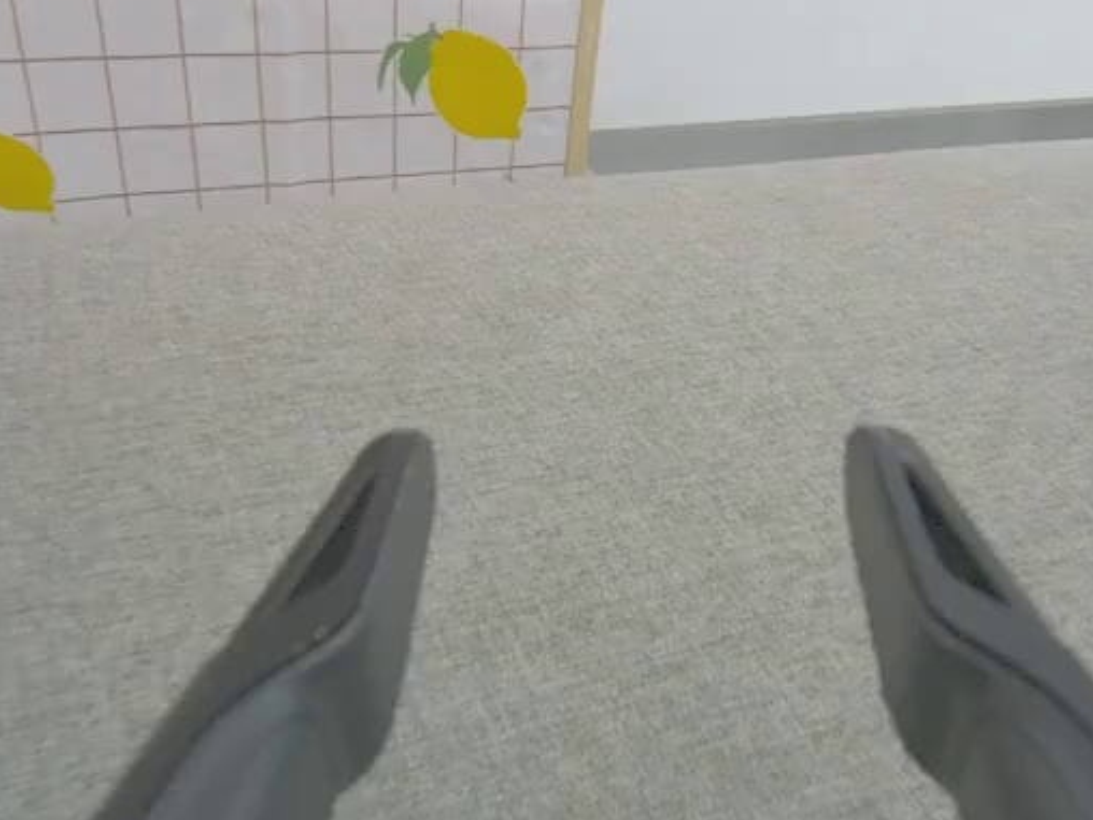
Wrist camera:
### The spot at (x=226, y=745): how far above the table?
Its height is 0.062 m.

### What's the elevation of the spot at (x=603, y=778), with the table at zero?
Its height is 0.000 m.

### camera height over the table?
It's 0.126 m up.

